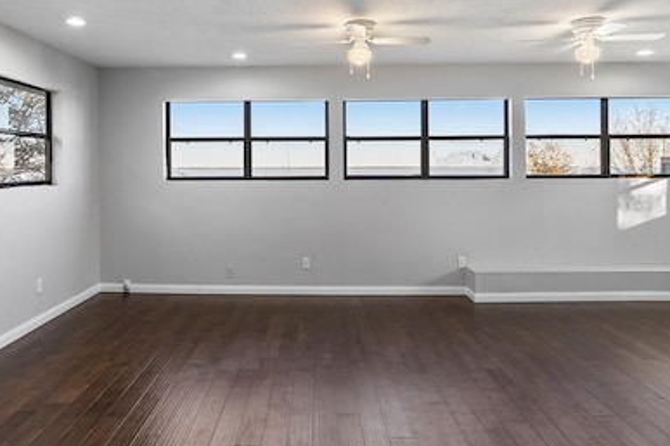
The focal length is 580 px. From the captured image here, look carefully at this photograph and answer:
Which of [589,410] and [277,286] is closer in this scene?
[589,410]

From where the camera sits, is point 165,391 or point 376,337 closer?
point 165,391

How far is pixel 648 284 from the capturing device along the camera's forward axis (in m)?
6.29

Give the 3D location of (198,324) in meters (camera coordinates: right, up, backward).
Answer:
(-1.23, -0.90, -5.24)

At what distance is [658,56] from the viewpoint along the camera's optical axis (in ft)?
19.6

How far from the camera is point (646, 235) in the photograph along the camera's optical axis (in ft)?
21.5

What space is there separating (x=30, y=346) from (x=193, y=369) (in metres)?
1.47

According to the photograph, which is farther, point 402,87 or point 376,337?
point 402,87

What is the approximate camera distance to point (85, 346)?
4.56 meters

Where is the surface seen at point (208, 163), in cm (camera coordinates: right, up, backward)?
(-143, 68, -646)

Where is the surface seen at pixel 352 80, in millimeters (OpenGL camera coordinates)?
(187, 1589, -6324)

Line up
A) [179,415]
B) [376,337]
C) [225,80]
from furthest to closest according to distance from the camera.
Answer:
[225,80] > [376,337] > [179,415]

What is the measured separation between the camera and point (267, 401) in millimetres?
3527

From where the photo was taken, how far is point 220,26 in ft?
14.6

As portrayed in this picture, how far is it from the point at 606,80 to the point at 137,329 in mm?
5472

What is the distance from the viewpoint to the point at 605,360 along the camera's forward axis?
436cm

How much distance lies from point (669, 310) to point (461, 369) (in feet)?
9.64

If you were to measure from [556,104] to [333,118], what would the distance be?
2.50m

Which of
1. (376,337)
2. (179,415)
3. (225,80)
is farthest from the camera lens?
(225,80)

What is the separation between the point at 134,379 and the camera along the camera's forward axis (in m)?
3.88

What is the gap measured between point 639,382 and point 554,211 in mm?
2856

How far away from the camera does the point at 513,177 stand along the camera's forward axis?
254 inches

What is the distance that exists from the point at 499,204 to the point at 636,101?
193 centimetres
